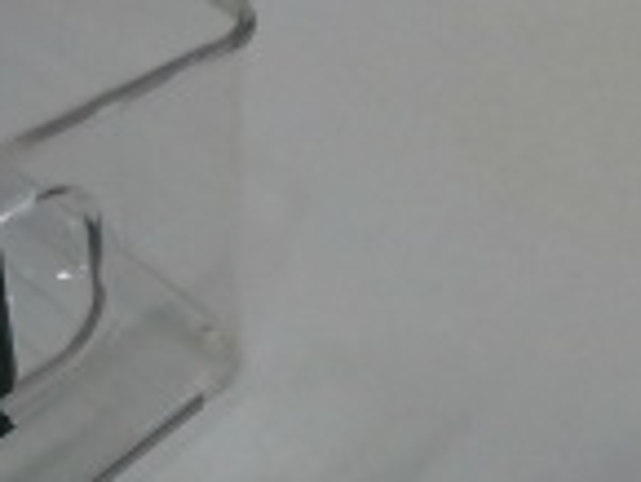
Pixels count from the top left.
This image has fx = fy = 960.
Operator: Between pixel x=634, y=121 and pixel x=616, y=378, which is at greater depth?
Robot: pixel x=634, y=121
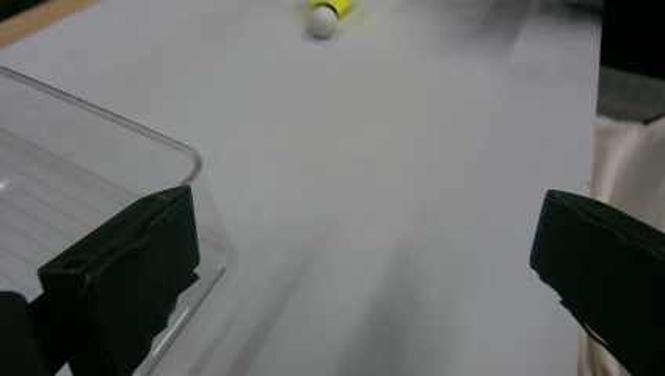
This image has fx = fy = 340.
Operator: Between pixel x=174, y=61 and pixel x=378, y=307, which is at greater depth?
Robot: pixel x=174, y=61
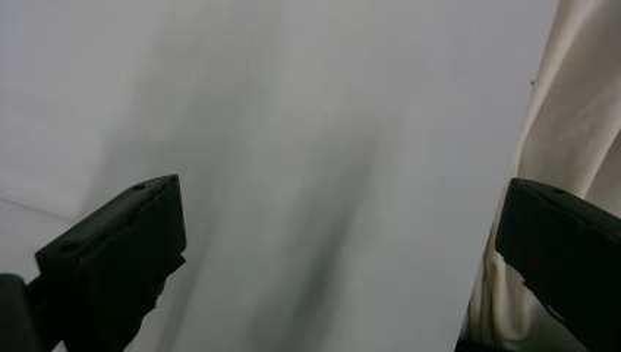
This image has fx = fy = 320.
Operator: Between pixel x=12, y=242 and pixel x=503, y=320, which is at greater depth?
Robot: pixel x=503, y=320
